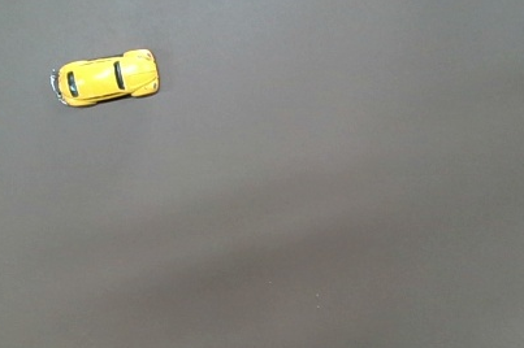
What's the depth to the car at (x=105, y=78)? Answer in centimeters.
~52.5 cm
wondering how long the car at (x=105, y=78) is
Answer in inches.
~4.5 in
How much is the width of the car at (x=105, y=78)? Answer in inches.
~1.7 in
